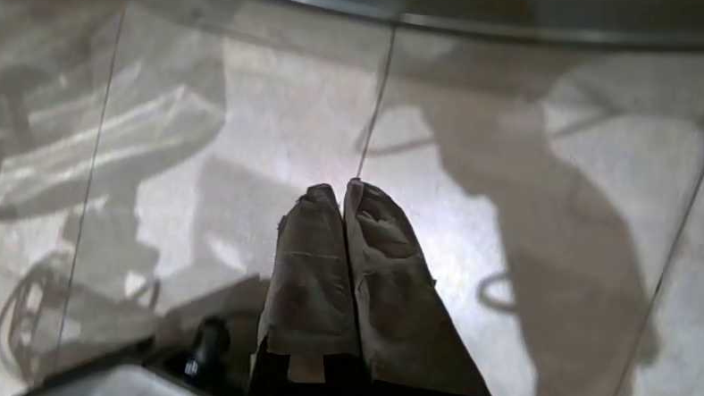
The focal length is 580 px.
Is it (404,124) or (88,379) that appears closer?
(88,379)

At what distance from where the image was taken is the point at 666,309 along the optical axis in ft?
2.15

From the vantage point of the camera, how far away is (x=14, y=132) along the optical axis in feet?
2.43

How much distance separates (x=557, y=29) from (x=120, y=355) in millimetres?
418

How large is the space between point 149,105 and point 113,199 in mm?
131

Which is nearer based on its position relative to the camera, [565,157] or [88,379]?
[88,379]

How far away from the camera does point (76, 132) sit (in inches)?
28.58

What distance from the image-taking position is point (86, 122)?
722 mm

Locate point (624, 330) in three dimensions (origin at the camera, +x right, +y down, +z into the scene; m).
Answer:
(0.291, 0.144, 0.655)

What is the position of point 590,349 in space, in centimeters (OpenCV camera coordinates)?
(25.8, 16.7, 65.9)

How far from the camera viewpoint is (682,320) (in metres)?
0.65

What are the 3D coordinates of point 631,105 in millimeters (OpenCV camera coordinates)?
(280, -94, 628)

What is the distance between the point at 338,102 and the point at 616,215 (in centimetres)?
32.9

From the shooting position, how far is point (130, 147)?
0.72m

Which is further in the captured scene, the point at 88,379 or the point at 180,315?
the point at 180,315

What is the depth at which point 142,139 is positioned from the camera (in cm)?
71.3

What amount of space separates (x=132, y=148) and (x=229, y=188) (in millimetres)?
136

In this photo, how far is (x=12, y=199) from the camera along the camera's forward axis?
754 millimetres

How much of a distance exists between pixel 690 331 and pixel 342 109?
44.4 cm

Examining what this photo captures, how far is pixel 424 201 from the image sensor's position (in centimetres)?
69.0

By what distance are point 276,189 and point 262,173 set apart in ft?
0.09
